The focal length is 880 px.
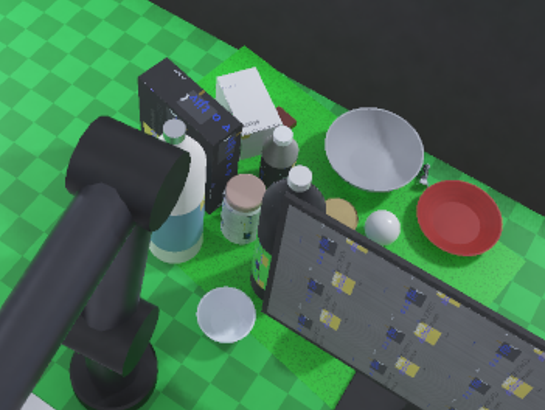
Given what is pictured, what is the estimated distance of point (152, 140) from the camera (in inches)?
36.90

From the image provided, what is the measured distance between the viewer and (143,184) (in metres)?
0.908

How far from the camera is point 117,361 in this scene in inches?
42.97

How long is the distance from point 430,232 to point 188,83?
46.5 cm

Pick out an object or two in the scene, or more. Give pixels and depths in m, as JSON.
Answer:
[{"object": "bowl", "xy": [225, 314], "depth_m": 1.359}, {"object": "monitor", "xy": [471, 390], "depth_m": 1.067}, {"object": "ball", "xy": [382, 227], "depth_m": 1.401}, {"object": "bottle", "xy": [278, 156], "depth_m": 1.385}]

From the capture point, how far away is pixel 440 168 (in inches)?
60.24

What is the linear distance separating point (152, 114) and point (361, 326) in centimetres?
48.5

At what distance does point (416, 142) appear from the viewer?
149.8cm

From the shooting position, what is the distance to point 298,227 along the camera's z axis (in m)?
1.000

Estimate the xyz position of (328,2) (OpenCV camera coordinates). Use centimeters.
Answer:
(11.6, -41.9, 179.6)

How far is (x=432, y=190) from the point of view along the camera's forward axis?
1482 mm

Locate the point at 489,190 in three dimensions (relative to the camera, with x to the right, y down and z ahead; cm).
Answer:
(36.9, -2.7, 151.7)

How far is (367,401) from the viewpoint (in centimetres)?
130.8
